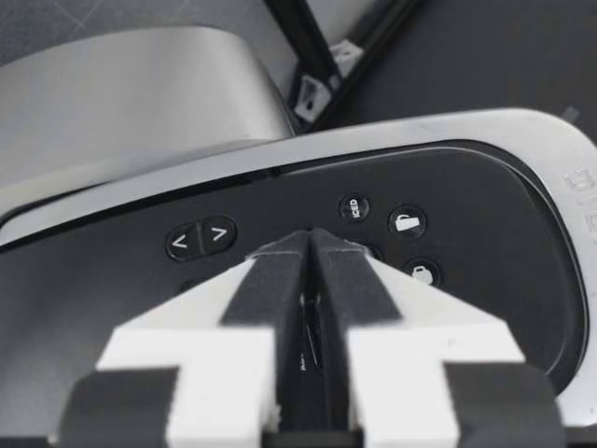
Operator: the depth at the button panel @ (372, 225)?
Robot: 167 mm.
Operator: How far is the spot at (491, 215) from me, looking through this camera?
Robot: 165 mm.
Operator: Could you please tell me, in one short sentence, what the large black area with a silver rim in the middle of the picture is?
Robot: It is the control panel of what looks like a coffee machine.
Operator: Does the spot at (218, 35) fall at a range of less than 500 mm from the camera?
Robot: Yes.
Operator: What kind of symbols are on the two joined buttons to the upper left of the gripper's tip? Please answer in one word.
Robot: Arrows
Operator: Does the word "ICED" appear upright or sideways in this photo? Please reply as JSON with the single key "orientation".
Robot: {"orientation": "sideways"}
